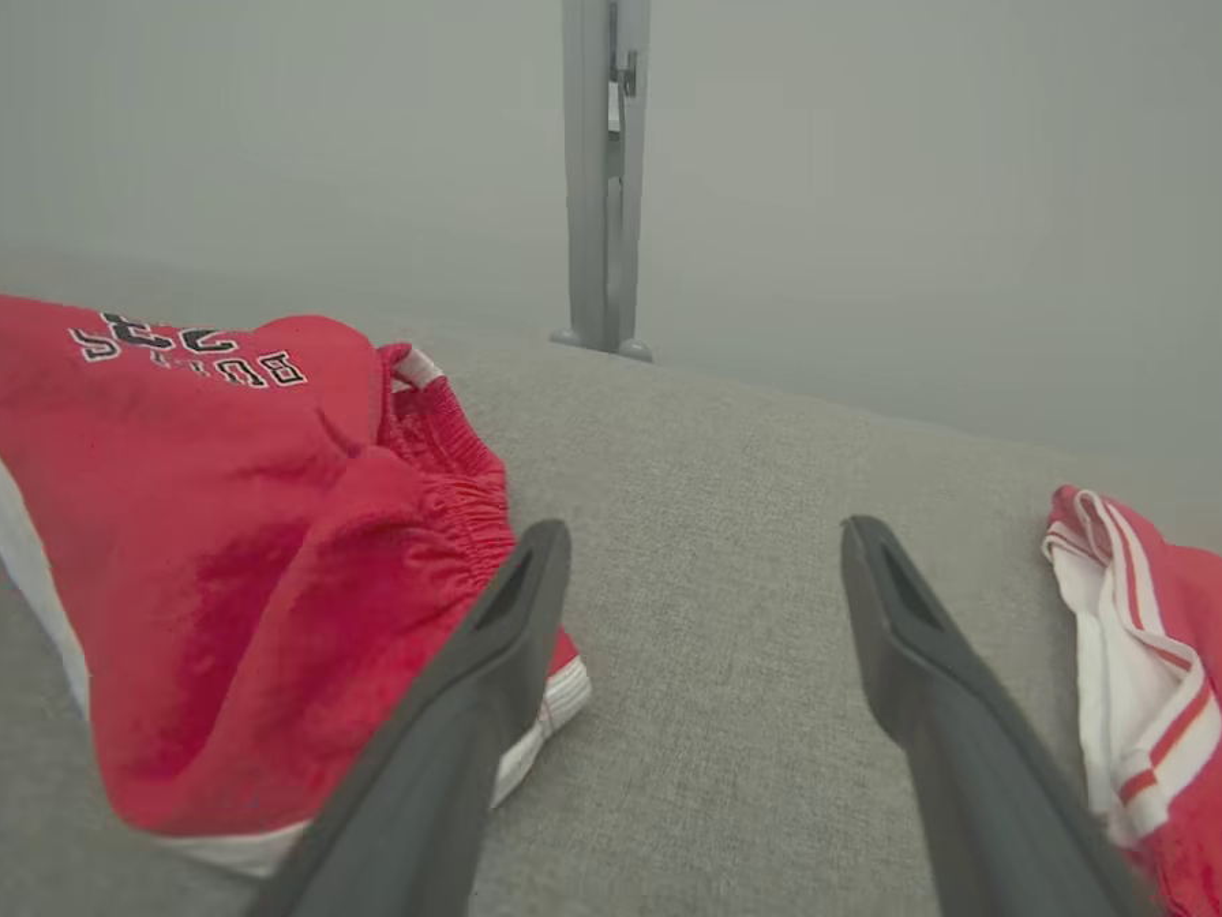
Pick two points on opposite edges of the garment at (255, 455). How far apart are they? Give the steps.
Real size: about 15.0 cm
Opposite edges: (29, 605), (416, 349)
Apparent size = sqrt((416 - 29)^2 + (605 - 349)^2) = 464 px
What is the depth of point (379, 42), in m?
0.61
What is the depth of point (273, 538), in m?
0.15
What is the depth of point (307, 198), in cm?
72.1
